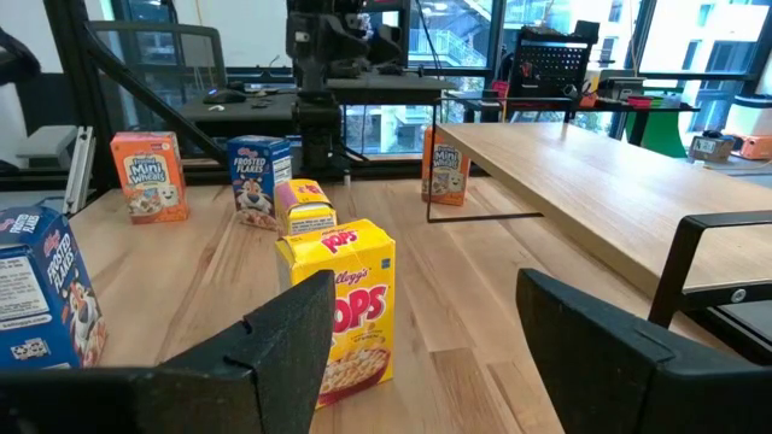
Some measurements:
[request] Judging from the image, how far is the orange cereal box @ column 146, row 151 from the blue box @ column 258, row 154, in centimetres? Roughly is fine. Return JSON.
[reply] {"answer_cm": 15}
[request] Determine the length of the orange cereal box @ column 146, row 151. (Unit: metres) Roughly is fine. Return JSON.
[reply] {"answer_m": 0.13}
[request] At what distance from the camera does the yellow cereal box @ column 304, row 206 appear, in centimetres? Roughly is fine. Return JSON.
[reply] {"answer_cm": 31}
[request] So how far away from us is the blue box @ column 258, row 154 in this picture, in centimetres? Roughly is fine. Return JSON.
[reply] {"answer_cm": 51}
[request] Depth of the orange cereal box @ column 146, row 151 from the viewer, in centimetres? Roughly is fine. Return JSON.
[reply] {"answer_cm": 52}
